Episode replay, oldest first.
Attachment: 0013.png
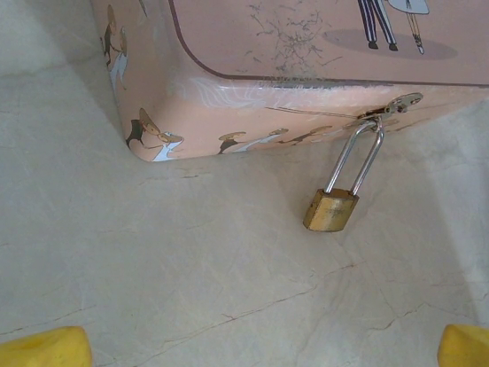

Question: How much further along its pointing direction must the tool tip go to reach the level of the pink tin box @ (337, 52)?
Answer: Roughly 3.3in.

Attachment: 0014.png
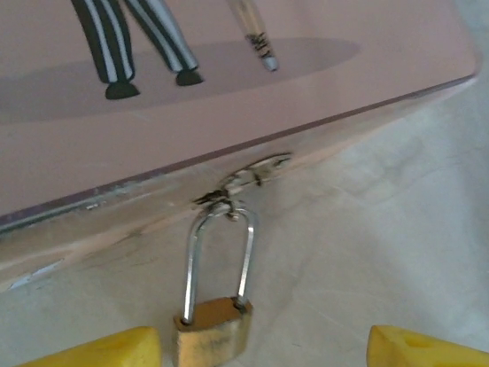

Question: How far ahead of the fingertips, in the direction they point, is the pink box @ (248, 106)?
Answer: About 0.6in, forward only.

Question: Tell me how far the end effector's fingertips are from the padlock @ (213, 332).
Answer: Around 1.5in to the padlock @ (213, 332).

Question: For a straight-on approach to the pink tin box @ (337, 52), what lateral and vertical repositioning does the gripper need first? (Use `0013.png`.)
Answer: Move 1.2in to the right and 2.7in up.

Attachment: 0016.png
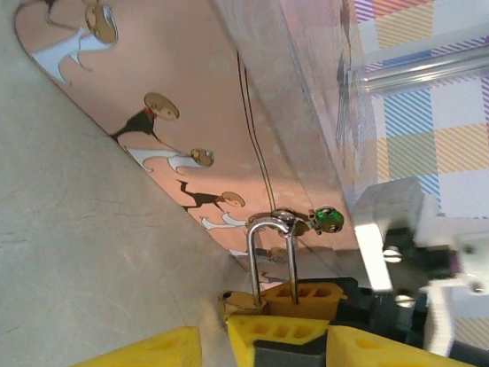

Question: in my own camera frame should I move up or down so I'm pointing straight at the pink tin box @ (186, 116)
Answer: Nudge it up.

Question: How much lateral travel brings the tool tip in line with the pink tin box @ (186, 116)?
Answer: 1.1in to the left or so.

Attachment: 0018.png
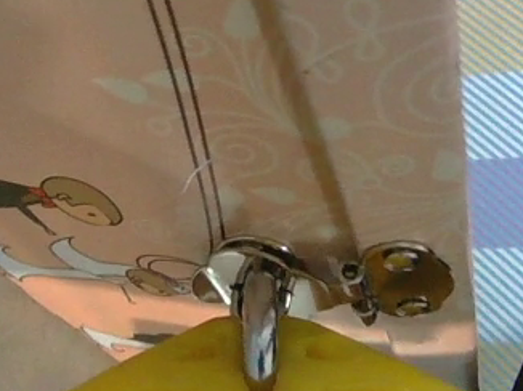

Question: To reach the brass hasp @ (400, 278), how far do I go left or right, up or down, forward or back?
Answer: 0.7in to the right, 0.6in up and 0.0in back to reach the brass hasp @ (400, 278).

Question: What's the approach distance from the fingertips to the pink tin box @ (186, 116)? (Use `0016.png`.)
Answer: I'd say 2.3in.

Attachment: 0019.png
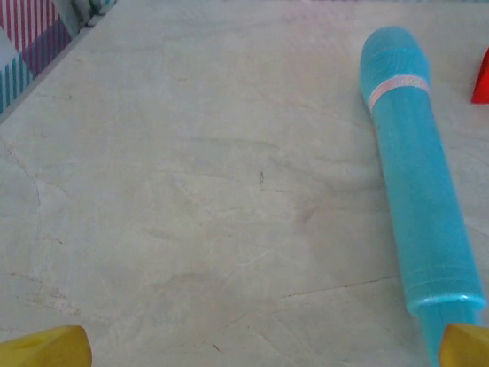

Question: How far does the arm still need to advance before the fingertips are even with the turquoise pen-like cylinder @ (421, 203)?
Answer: 3.3in more.

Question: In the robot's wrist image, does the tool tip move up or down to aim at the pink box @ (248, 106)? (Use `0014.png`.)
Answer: The answer is up.

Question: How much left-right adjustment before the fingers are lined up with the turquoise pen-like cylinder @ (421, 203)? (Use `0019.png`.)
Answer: Something like 3.0in to the right.

